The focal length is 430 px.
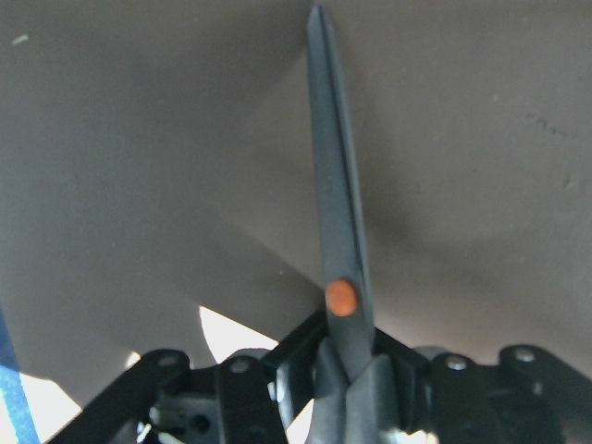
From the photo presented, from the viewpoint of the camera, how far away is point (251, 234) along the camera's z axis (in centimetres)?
13.5

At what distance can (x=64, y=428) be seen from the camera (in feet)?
0.276

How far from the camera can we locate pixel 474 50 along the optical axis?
119mm

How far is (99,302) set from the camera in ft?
0.469

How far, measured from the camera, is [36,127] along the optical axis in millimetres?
129

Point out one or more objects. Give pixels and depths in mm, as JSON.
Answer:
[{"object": "scissors", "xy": [338, 240], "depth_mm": 127}]

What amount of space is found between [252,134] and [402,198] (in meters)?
0.049

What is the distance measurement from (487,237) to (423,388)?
5.2 cm

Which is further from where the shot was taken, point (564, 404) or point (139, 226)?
point (139, 226)

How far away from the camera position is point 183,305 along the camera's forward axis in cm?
14.2

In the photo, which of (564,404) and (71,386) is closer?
(564,404)

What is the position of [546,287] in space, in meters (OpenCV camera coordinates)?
(0.076, 0.021, 0.136)

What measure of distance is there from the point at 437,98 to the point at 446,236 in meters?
0.041

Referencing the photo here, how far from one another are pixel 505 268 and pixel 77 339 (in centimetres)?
14.2

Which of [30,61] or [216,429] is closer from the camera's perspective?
[216,429]

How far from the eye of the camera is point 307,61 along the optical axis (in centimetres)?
12.1

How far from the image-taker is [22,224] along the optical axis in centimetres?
13.7

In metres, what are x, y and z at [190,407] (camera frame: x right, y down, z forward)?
(-0.027, 0.044, 0.102)
